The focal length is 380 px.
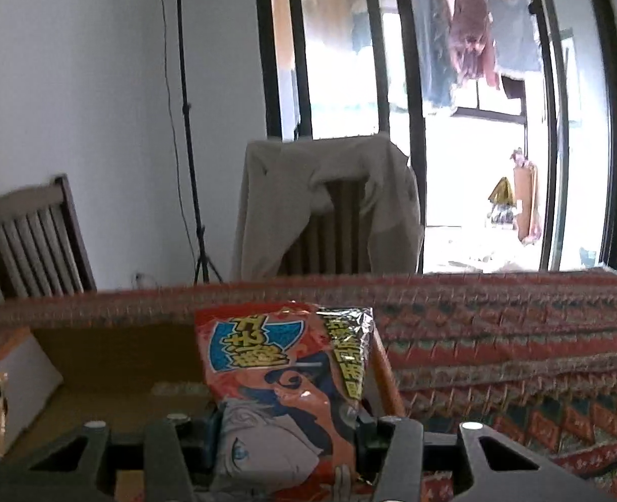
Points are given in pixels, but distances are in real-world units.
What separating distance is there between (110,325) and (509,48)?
3195 mm

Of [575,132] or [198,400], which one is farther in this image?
[575,132]

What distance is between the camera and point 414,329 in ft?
1.336

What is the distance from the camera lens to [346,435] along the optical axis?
9.8 centimetres

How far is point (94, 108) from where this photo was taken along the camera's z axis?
3.978 feet

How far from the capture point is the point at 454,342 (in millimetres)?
372

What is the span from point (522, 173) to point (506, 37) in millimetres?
1534

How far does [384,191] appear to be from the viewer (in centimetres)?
103.8

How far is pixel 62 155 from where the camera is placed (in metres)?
1.027

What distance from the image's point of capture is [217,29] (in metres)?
1.632

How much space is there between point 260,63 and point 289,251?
1.151 meters

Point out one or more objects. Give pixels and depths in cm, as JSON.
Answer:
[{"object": "light stand", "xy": [183, 100], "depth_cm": 150.7}, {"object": "red snack bag", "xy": [284, 383], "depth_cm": 11.7}, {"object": "counter", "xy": [536, 347], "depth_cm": 34.8}]

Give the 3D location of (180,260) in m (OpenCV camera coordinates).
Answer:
(-0.676, 0.039, 1.909)

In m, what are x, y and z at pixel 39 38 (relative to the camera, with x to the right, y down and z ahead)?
(-0.819, -0.731, 0.820)

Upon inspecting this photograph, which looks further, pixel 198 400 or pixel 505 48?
pixel 505 48

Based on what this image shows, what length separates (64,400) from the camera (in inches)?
11.40

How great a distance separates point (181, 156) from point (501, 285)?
1588 mm

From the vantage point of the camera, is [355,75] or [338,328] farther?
[355,75]
